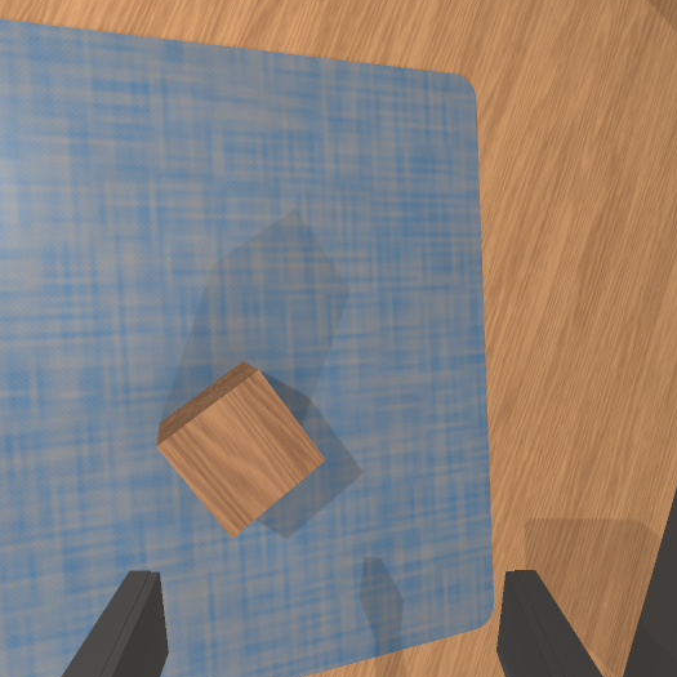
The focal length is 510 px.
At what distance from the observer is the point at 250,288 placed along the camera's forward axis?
26.2cm

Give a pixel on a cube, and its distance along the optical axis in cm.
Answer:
[237,448], 21.3 cm

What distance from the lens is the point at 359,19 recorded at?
10.91 inches

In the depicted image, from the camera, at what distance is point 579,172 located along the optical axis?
327 millimetres

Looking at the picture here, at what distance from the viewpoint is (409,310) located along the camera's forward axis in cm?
29.1

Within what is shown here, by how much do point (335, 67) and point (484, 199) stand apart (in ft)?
0.373

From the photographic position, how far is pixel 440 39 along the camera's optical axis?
11.53 inches

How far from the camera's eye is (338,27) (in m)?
0.274

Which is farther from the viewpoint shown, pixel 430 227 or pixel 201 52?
pixel 430 227

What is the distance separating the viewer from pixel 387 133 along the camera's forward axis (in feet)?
0.930

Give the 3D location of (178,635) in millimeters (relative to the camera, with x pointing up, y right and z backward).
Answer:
(-149, -80, -256)

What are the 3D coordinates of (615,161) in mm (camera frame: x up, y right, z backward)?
(118, 185, -336)

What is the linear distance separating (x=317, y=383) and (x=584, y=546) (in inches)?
8.55

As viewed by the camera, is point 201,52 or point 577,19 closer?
point 201,52

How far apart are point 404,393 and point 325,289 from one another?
0.075 meters

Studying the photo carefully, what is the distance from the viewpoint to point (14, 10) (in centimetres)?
22.7

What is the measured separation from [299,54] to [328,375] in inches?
6.76

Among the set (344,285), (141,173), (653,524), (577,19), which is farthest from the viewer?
(653,524)
